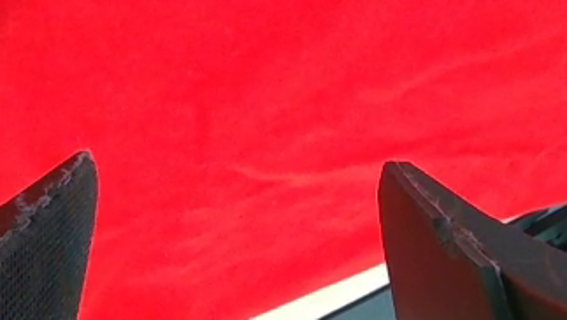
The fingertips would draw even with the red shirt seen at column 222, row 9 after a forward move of 9.4 cm.
